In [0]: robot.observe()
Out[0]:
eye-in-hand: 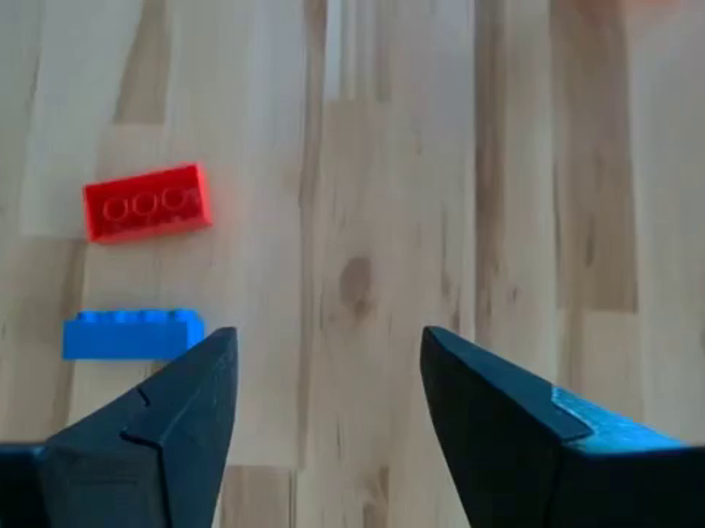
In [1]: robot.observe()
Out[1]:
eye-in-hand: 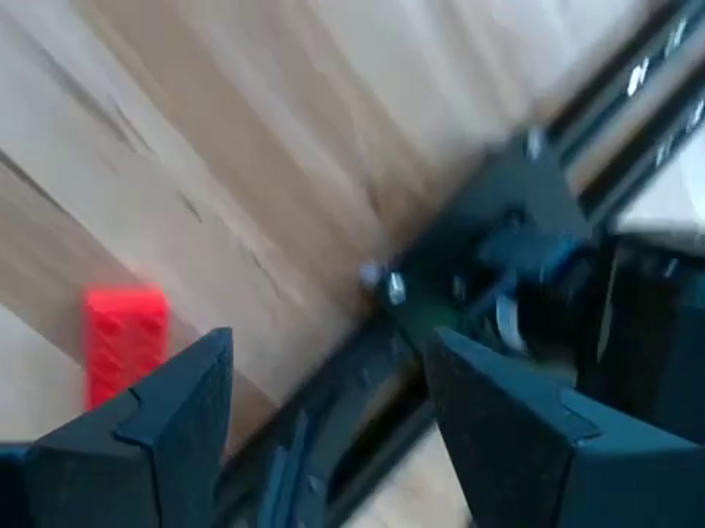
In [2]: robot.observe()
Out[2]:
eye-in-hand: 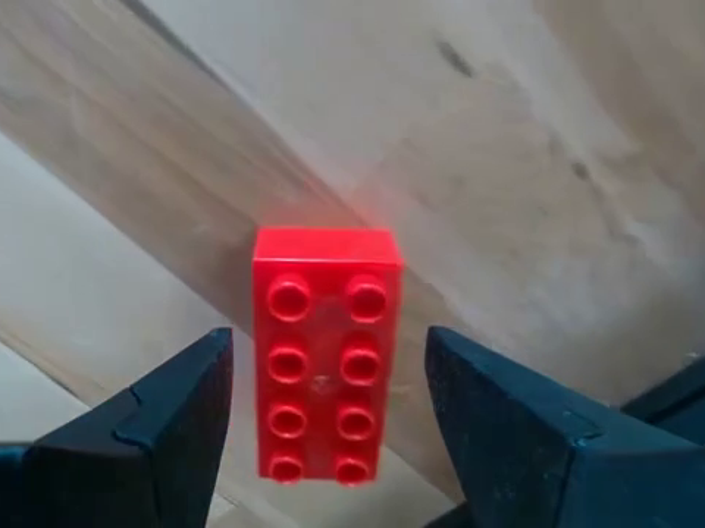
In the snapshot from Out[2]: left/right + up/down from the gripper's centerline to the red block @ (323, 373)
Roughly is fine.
In the wrist camera view, aligning the jaws with the red block @ (323, 373) takes a move of 3mm left and 5mm down.

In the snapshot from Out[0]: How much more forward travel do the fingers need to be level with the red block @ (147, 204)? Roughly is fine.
Measured along the approach axis, the fingertips are short of the red block @ (147, 204) by 150mm.

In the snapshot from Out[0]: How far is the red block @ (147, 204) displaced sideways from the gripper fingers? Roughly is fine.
Relative to the jaws, the side-to-side position of the red block @ (147, 204) is 86mm left.

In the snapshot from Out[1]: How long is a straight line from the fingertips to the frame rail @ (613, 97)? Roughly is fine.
The distance from the fingertips to the frame rail @ (613, 97) is 272mm.

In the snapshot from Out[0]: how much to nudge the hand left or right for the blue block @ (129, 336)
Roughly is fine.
The off-center distance of the blue block @ (129, 336) from the gripper centerline is 88mm left.

